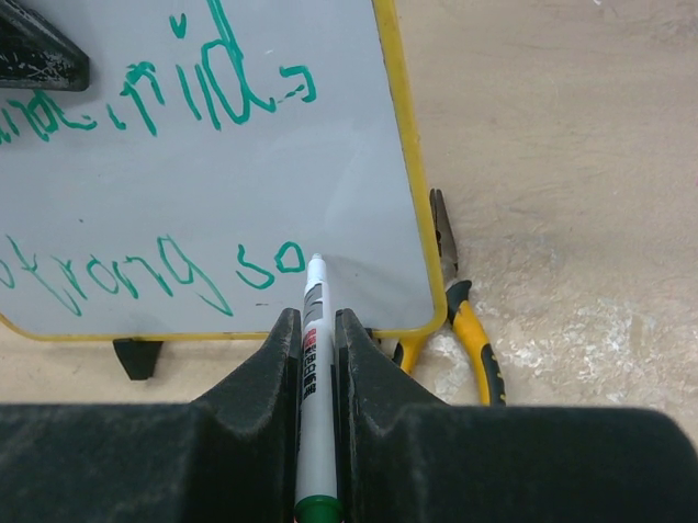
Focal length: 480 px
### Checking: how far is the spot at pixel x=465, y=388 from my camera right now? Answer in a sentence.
From the viewpoint of this photo, the spot at pixel x=465, y=388 is 25 cm away.

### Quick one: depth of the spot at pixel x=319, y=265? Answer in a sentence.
The camera sees the spot at pixel x=319, y=265 at a depth of 19 cm.

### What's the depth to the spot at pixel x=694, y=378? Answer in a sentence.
The depth of the spot at pixel x=694, y=378 is 22 cm.

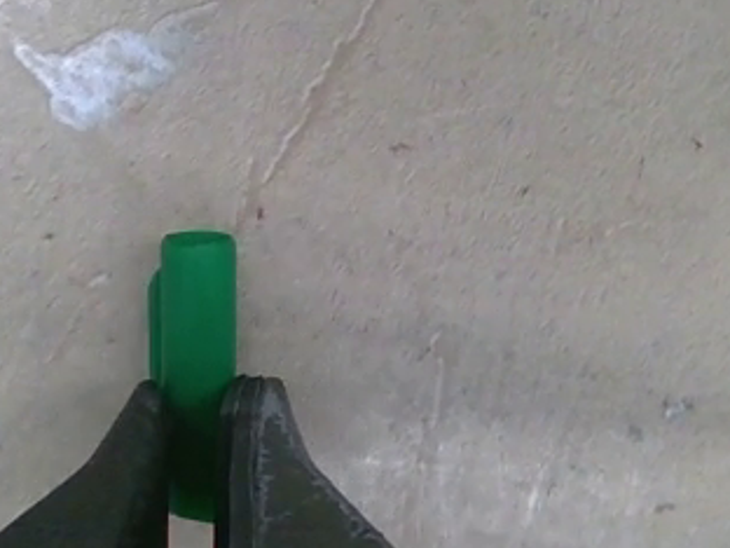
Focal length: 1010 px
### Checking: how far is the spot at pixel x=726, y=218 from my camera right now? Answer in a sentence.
From the viewpoint of this photo, the spot at pixel x=726, y=218 is 17 cm away.

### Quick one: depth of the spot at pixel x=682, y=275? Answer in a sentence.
The camera sees the spot at pixel x=682, y=275 at a depth of 17 cm.

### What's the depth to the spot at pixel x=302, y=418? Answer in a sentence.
The depth of the spot at pixel x=302, y=418 is 17 cm.

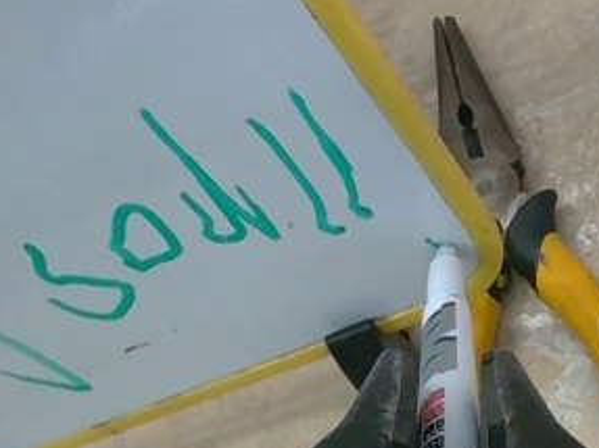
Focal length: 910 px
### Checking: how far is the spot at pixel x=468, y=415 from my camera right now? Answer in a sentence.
From the viewpoint of this photo, the spot at pixel x=468, y=415 is 13 cm away.

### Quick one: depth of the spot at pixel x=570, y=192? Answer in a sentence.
The camera sees the spot at pixel x=570, y=192 at a depth of 24 cm.

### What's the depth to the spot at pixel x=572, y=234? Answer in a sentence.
The depth of the spot at pixel x=572, y=234 is 24 cm.

